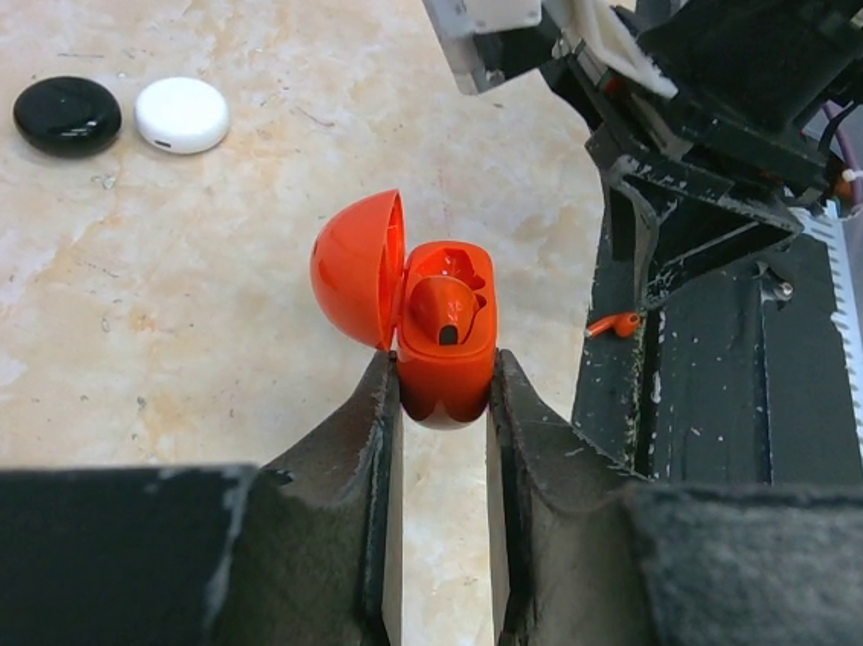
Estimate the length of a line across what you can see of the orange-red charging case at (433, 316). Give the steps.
True size: about 4.7 cm
Endpoints: (344, 210), (490, 384)
Size in pixels = sqrt((490 - 344)^2 + (384 - 210)^2) = 227 px
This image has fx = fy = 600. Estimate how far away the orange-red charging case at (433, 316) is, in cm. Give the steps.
Depth = focal length * true size / size in pixels = 600 * 4.7 / 227 = 12.4 cm
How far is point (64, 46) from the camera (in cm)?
35.3
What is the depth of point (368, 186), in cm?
34.5
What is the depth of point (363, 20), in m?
0.43
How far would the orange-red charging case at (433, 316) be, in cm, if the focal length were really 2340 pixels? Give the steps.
Depth = focal length * true size / size in pixels = 2340 * 4.7 / 227 = 48.4 cm
